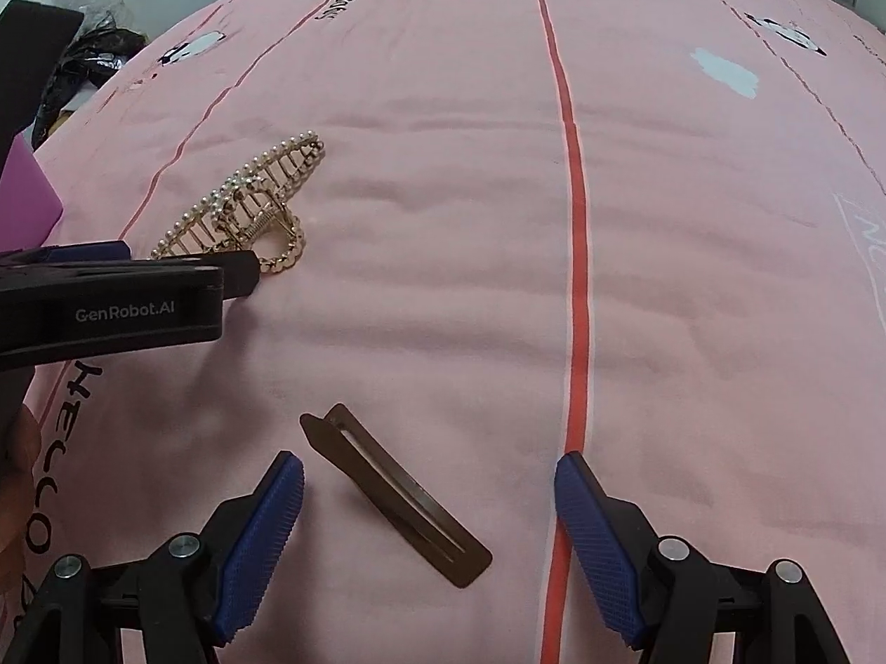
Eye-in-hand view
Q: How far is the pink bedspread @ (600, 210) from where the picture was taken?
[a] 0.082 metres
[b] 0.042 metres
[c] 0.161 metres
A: [c] 0.161 metres
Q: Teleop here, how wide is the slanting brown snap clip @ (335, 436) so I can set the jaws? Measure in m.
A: 0.014 metres.
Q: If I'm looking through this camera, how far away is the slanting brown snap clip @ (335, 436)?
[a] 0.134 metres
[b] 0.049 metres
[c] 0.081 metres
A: [a] 0.134 metres
